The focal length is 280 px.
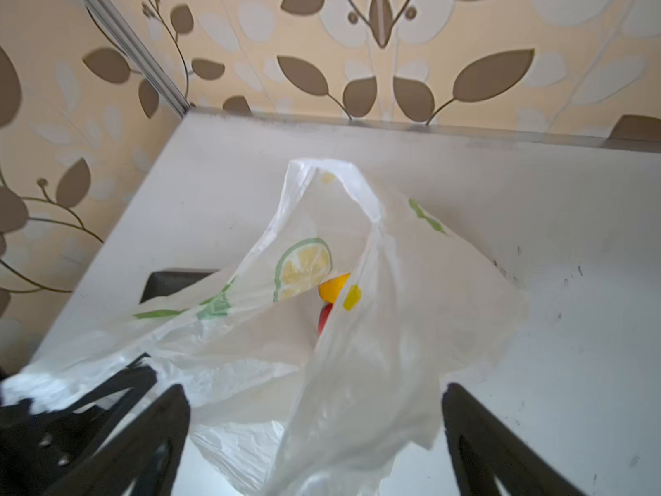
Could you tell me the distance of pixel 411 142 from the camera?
530 millimetres

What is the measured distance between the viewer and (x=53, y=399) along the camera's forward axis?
0.165 metres

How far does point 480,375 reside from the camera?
368mm

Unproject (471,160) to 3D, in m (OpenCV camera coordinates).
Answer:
(0.238, -0.140, 0.488)

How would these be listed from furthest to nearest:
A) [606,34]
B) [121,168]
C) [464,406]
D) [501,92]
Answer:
[121,168] → [501,92] → [606,34] → [464,406]

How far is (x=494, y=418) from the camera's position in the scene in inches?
2.95

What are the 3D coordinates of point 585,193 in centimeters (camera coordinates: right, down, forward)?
(36.9, -7.5, 42.6)

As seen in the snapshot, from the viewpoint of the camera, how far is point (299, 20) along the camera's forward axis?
1.510 feet

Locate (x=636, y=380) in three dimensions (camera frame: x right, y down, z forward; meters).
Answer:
(0.341, 0.138, 0.335)

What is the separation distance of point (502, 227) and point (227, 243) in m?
0.475

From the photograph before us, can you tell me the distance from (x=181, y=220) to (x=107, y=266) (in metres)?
0.195

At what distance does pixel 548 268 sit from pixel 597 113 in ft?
0.796

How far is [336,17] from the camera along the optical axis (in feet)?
1.438

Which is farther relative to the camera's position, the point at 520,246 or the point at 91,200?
the point at 91,200

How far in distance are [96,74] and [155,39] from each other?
0.501 ft

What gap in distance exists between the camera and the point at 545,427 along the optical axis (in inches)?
13.24

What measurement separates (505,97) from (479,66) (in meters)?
0.070

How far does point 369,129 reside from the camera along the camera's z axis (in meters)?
0.564

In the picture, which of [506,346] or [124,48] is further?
[124,48]

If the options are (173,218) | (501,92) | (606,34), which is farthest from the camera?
(173,218)

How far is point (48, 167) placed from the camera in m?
0.551

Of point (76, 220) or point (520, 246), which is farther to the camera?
point (76, 220)
